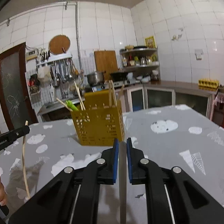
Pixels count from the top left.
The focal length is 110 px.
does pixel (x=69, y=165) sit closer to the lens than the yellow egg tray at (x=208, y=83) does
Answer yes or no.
Yes.

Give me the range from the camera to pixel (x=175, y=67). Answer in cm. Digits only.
148.6

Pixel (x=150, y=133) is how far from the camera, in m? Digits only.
0.349

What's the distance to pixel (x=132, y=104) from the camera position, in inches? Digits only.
62.1

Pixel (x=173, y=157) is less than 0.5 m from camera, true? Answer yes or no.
Yes.

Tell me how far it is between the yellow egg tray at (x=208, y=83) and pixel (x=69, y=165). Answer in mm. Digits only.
1559

